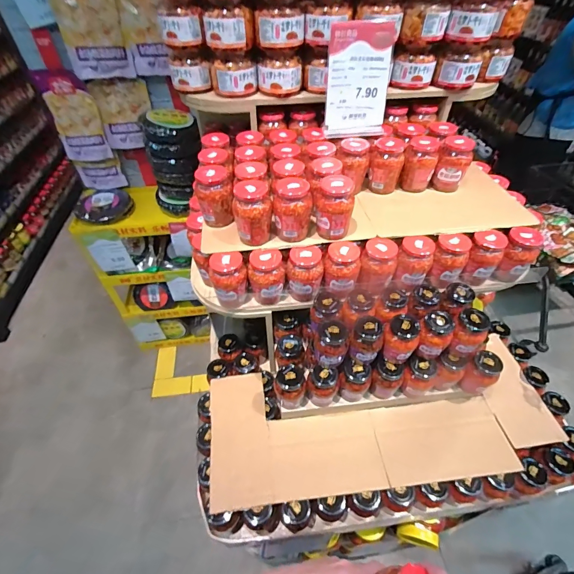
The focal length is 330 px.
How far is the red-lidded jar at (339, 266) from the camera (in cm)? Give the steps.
Opposite edges: (343, 241), (340, 299)
Actual size ≈ 13.0 cm
Size in the image = √((343 - 340)² + (299 - 241)²) = 58 px
Distance = focal length × actual size / size in the image = 330 × 13.0 / 58 = 74.0 cm
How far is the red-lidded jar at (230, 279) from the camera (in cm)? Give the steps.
Opposite edges: (227, 252), (227, 307)
Actual size ≈ 12.3 cm
Size in the image = 307 - 252 = 55 px
Distance = focal length × actual size / size in the image = 330 × 12.3 / 55 = 73.8 cm
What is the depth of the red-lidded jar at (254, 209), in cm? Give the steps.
Opposite edges: (252, 179), (252, 246)
Actual size ≈ 13.9 cm
Size in the image = 246 - 179 = 67 px
Distance = focal length × actual size / size in the image = 330 × 13.9 / 67 = 68.5 cm
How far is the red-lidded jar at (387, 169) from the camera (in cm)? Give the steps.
Opposite edges: (390, 136), (382, 194)
Actual size ≈ 14.6 cm
Size in the image = √((390 - 382)² + (194 - 136)²) = 59 px
Distance = focal length × actual size / size in the image = 330 × 14.6 / 59 = 81.7 cm
